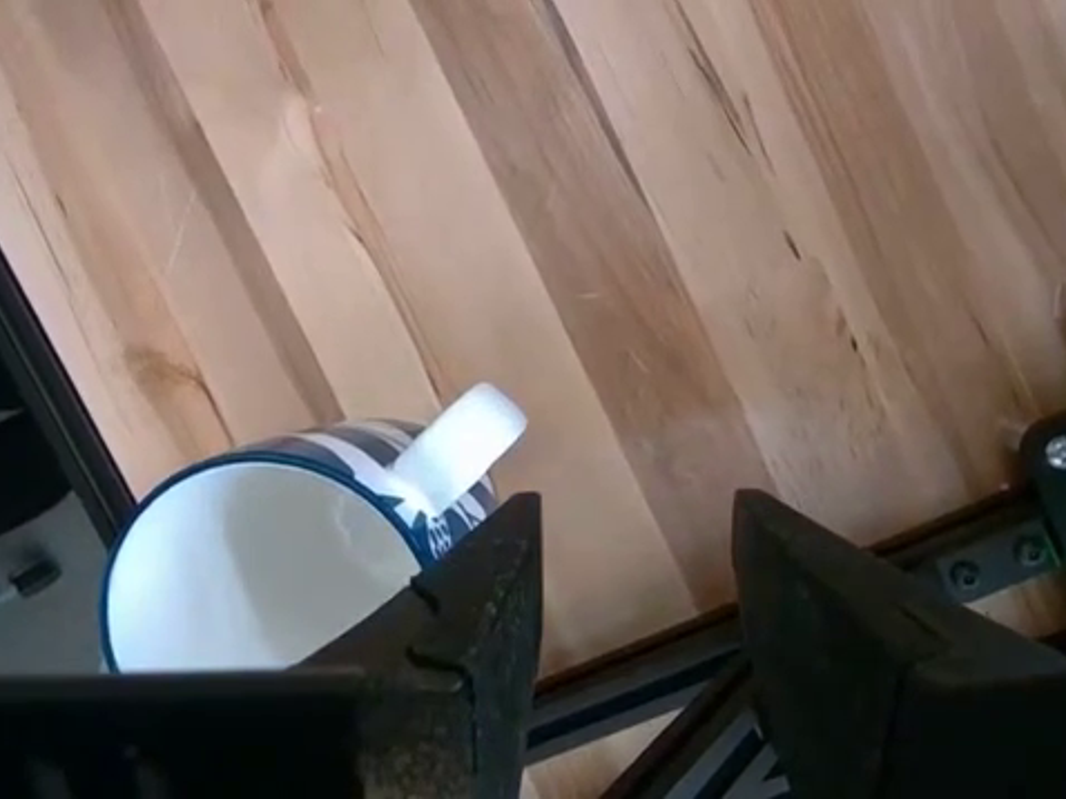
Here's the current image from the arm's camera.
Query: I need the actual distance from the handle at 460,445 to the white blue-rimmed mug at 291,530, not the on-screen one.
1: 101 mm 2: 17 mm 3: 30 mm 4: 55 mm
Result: 1
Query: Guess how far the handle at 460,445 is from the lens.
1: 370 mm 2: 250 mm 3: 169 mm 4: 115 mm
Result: 3
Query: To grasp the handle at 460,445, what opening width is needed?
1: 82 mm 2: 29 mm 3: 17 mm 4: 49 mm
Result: 3
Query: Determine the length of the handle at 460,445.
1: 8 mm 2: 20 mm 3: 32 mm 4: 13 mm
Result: 3
